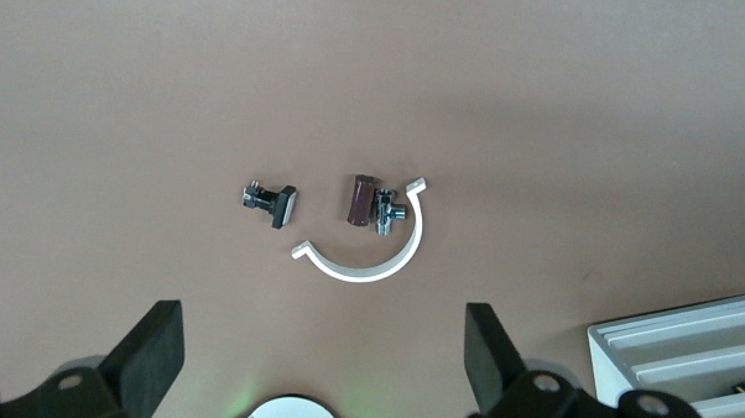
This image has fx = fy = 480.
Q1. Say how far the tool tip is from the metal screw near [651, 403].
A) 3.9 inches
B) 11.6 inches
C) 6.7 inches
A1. A

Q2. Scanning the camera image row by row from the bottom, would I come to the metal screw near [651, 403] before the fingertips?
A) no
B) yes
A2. B

